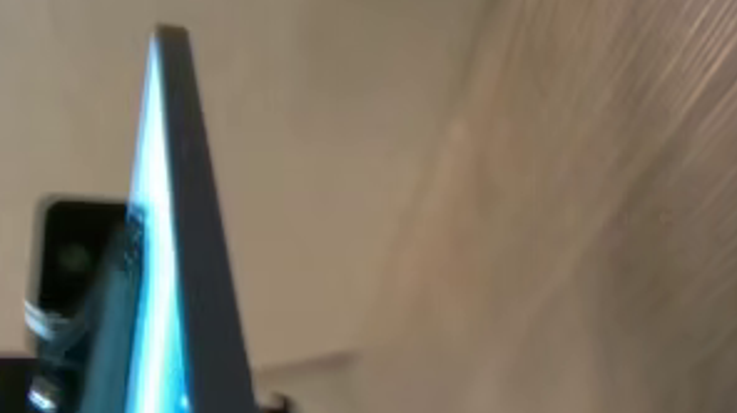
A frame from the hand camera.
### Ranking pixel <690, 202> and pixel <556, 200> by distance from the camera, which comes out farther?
pixel <556, 200>

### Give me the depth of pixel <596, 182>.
approximately 43.4 centimetres

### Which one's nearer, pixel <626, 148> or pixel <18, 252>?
pixel <626, 148>

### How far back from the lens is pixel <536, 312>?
approximately 51.7 centimetres

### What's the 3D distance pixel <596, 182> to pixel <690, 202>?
approximately 7.3 centimetres

